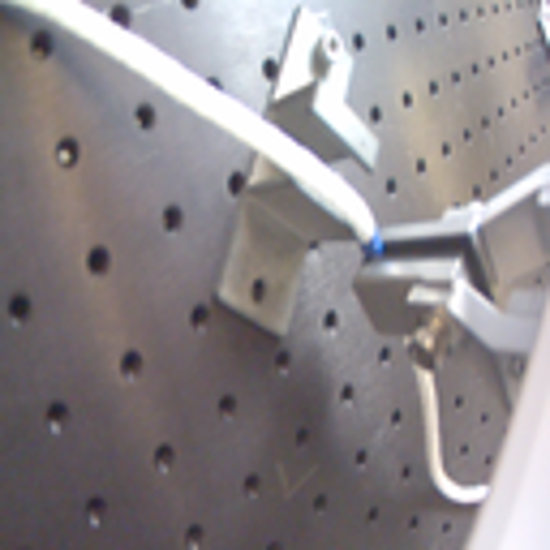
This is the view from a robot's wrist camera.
[request] Which one is closer to the lens, the fixture @ [277, 225] or the point at [45, 491], in this image? Answer in JSON.
[reply] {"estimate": "point at [45, 491]"}
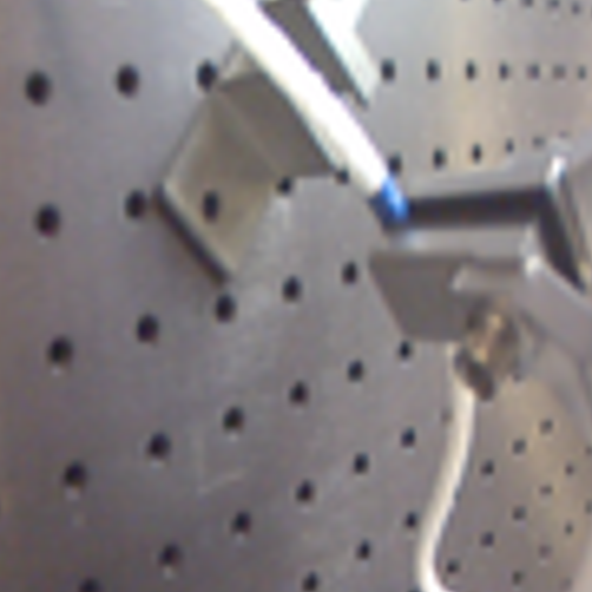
[request] Which one is closer to the lens, the point at [555, 42] or the fixture @ [253, 121], in this image? Answer in JSON.
[reply] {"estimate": "fixture @ [253, 121]"}
